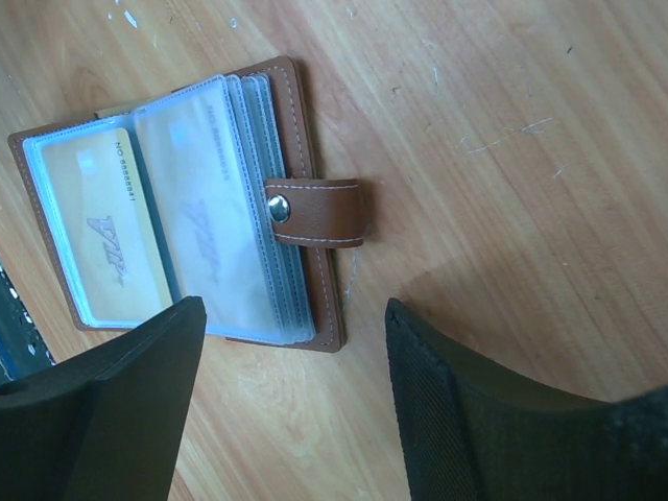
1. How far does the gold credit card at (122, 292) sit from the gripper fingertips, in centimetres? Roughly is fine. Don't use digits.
Ten centimetres.
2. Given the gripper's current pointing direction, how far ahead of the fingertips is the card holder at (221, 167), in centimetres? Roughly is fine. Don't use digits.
Four centimetres.
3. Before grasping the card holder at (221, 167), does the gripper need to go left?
Yep.
